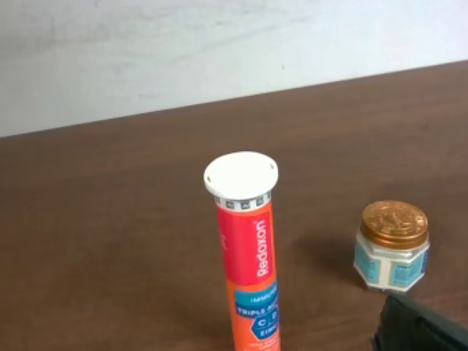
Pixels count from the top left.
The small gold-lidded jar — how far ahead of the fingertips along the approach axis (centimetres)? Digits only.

15.2

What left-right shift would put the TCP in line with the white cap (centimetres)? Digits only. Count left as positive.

-3.7

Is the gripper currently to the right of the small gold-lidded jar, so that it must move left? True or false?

false

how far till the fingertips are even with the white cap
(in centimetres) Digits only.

9.8

